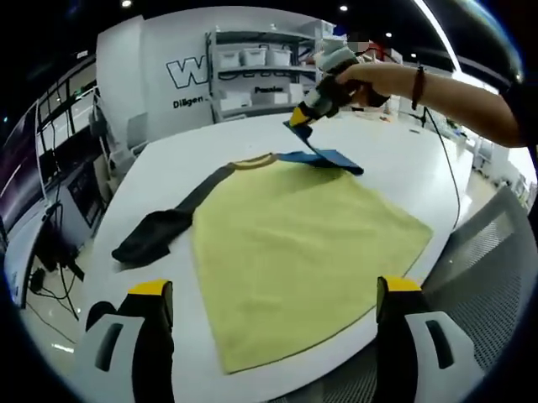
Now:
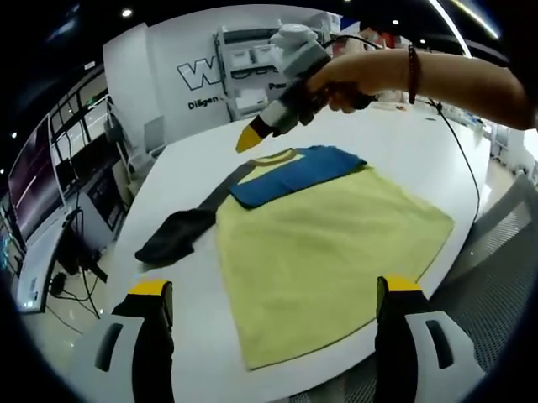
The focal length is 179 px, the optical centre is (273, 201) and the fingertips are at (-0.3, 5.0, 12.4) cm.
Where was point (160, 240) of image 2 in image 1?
[136, 240]
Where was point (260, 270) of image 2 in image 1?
[236, 273]
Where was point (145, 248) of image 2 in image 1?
[121, 247]
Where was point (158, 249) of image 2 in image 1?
[134, 249]
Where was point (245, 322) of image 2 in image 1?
[221, 325]
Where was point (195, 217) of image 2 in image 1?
[172, 218]
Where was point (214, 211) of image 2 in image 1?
[191, 213]
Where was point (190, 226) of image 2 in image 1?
[167, 226]
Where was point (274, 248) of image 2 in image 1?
[251, 251]
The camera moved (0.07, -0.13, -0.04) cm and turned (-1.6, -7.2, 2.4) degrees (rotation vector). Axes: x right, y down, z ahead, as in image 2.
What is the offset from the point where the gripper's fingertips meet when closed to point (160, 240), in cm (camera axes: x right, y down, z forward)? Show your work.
In image 1: (136, 240)
Lens distortion: too large to triangulate
Depth by eye ≈ 25.0 cm
Right of the camera ≈ -18.8 cm
Down from the camera ≈ 6.5 cm
Offset = (right, down, depth) - fingertips = (-18.8, 6.5, 25.0) - (-0.3, 5.0, 12.4) = (-18.5, 1.5, 12.6) cm
Would the fingertips close on that exact spot? no
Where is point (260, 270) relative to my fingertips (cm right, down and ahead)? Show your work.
In image 1: (236, 273)
Lens distortion: small
Corrected for the turn = (236, 273) rotated by (1.6, 7.2, -2.4) degrees = (262, 267)
Shift in y = 267 - 270 = -3 px, too small to triangulate
Depth by eye ≈ 21.2 cm
Right of the camera ≈ -1.6 cm
Down from the camera ≈ 8.7 cm
Offset = (right, down, depth) - fingertips = (-1.6, 8.7, 21.2) - (-0.3, 5.0, 12.4) = (-1.3, 3.7, 8.8) cm
Would the fingertips close on that exact spot? no
